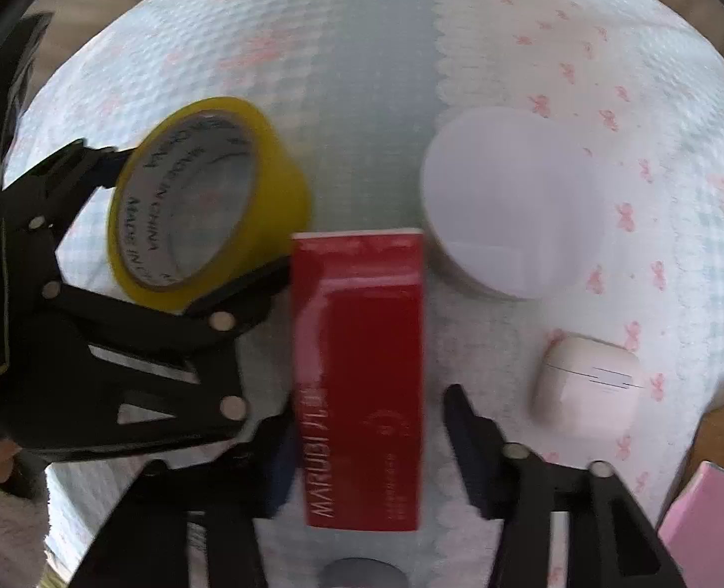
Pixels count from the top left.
Am I right that pixel (183, 165) is closer to the camera than the red box seen at (360, 373), or not? Write 1 for yes and 0 for no. 0
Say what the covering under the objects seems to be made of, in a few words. Fabric, with a printed pattern
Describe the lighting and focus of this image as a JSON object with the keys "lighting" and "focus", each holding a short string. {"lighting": "dim and uneven", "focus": "slightly soft"}
Depth estimate for pixel (368, 334), please. Use centimetres. Leave out the unit. 8.6
Depth to pixel (445, 60), please. Use centimetres. Leave out the unit. 12.3
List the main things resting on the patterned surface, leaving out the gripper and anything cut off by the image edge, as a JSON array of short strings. ["roll of yellow tape", "red box", "round white container or lid", "small white earbud-style case"]
I'd like the distance from the camera to pixel (140, 153). Use centimetres. Leave out the unit. 10.2
